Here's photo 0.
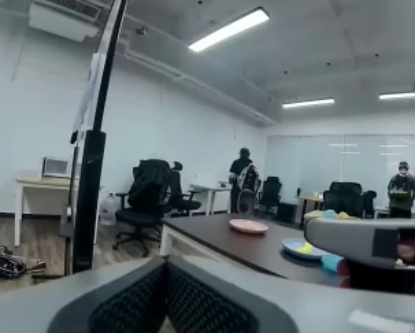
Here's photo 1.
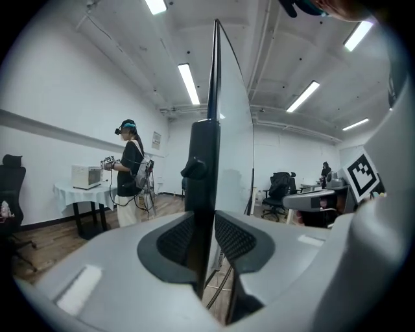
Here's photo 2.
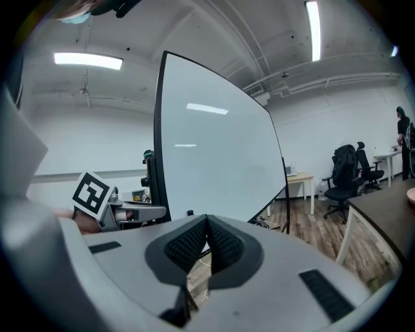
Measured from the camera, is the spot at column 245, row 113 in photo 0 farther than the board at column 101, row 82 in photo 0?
Yes

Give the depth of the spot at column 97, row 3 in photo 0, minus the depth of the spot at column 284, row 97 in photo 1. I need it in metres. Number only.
-0.52

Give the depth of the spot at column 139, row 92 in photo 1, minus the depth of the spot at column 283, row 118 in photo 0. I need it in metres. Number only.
-4.38

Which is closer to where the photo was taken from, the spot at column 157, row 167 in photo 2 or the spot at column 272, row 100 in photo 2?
spot at column 157, row 167 in photo 2

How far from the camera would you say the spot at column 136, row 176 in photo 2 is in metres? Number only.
2.17

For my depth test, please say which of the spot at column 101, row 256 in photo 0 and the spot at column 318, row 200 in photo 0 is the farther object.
spot at column 318, row 200 in photo 0

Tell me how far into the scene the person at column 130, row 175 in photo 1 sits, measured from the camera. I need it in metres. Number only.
0.90

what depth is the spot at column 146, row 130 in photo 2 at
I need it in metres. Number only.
2.43

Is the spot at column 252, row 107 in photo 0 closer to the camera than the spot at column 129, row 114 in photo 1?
No

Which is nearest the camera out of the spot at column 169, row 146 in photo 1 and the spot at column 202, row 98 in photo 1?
spot at column 202, row 98 in photo 1

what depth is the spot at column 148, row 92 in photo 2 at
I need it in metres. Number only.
1.94

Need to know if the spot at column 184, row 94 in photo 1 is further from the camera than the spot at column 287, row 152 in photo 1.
No

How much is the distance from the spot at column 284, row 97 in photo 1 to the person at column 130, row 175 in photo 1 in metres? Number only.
4.57

